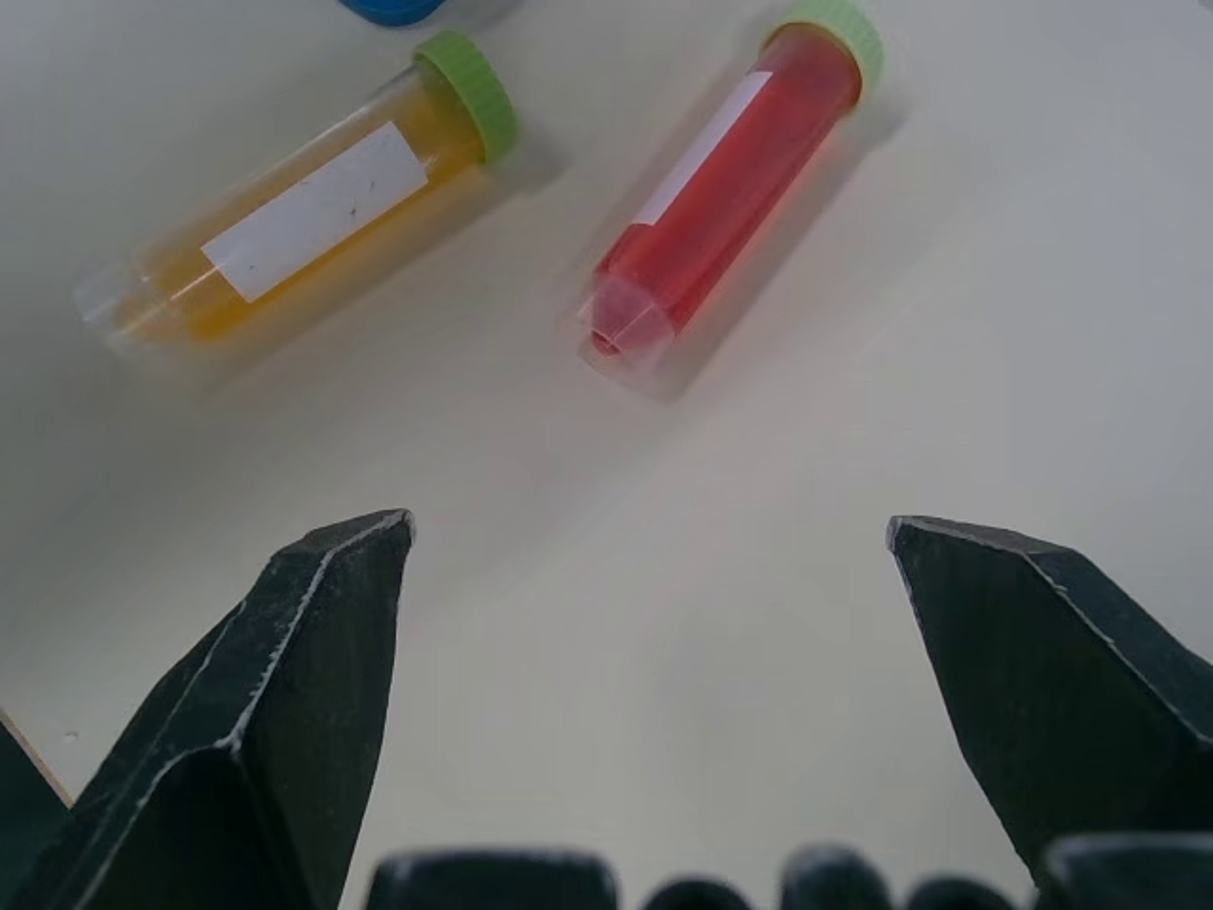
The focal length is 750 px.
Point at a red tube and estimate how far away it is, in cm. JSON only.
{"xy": [654, 279], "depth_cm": 19.6}
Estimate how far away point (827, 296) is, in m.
0.216
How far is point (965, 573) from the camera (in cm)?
8.5
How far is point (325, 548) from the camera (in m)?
0.077
